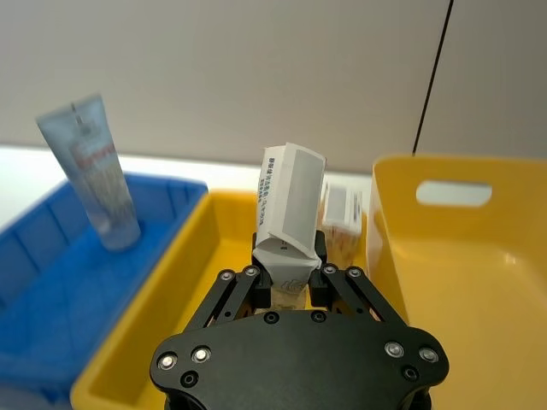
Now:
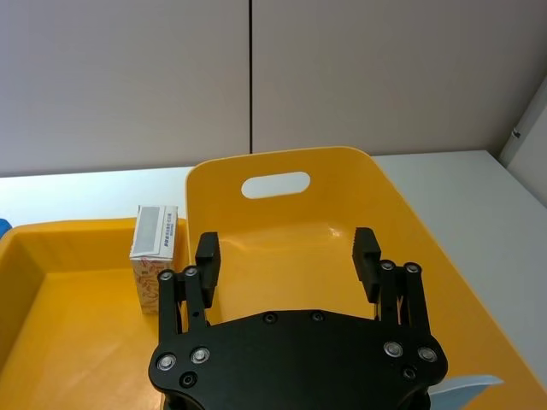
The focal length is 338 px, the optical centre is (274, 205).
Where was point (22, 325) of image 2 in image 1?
[202, 276]
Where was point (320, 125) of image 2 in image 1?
[492, 149]
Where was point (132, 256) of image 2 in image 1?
[324, 221]
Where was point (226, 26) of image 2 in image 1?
[417, 40]
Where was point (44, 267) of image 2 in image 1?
[222, 232]
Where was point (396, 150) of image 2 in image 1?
out of view
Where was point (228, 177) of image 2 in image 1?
[407, 176]
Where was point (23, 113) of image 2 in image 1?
[221, 108]
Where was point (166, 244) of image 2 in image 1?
[354, 220]
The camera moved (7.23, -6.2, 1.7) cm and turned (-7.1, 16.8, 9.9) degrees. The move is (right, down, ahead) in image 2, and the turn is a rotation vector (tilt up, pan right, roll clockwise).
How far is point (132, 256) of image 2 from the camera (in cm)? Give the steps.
Match in image 1: (324, 221)
Lens distortion: small
Without the rotation = (324, 221) rotated by (7.1, -16.8, -9.9) degrees = (223, 179)
Parallax in x = 223 - 132 = 91 px
Pixels from centre = 223 - 274 = -51 px
Depth = (focal length * move right - pixels from centre * move ahead) / parallax = (338 * 7.23 - (-51) * 1.7) / 91 = (2443.74 - (-86.7)) / 91 = 2530.44 / 91 = 27.8 cm
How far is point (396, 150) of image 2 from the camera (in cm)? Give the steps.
Match in image 1: out of view, so can't triangulate
Estimated depth: about 58.6 cm
